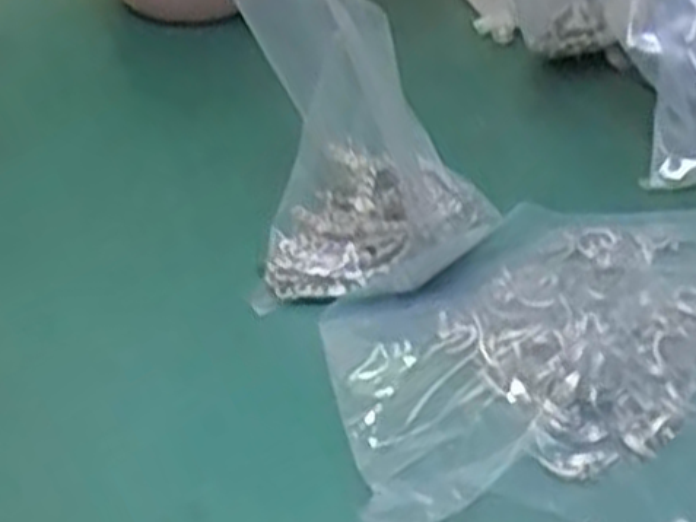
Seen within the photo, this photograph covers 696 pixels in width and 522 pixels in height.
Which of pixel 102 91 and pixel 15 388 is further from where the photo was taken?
pixel 102 91

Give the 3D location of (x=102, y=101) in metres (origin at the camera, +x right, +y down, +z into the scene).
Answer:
(-0.152, -0.099, 0.709)

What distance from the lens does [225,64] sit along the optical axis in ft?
2.35

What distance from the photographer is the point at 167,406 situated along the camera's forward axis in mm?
490

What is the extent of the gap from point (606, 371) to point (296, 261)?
0.509 ft

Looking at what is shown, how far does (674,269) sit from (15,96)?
40.3 cm

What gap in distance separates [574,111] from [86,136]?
0.972ft

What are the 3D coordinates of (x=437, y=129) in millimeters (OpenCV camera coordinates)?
(51, -76, 659)

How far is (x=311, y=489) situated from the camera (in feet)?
1.50

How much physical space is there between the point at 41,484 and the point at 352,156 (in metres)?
0.21

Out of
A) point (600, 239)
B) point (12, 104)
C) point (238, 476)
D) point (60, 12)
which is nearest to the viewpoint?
point (238, 476)

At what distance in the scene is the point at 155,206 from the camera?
0.62 metres

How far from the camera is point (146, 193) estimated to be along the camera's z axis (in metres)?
0.63

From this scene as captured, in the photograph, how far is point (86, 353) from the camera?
0.52 meters

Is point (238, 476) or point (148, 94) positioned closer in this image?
point (238, 476)

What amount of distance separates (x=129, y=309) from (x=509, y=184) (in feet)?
0.75

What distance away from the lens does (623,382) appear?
0.50 meters

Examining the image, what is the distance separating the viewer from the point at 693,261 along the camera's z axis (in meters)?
0.57

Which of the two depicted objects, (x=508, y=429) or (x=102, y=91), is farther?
(x=102, y=91)

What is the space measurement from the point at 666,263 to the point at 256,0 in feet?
0.78

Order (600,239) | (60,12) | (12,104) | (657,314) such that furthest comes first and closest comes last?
(60,12) > (12,104) > (600,239) > (657,314)

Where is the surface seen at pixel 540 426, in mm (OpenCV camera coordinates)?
(81, 70, 481)

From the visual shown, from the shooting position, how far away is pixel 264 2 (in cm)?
53.0
